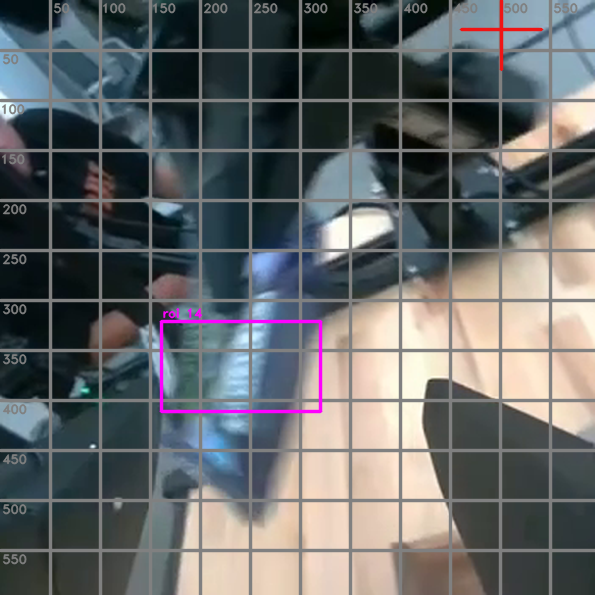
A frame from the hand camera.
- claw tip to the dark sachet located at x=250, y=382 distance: 3.3 cm
